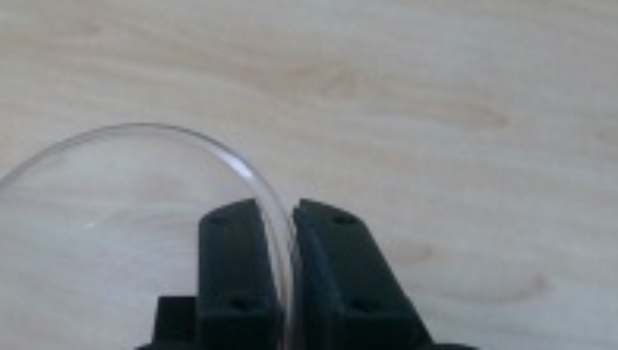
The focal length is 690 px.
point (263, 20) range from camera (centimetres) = 28.1
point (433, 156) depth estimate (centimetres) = 24.0
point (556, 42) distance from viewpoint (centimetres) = 26.9
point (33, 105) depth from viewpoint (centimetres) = 25.9
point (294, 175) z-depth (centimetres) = 23.6
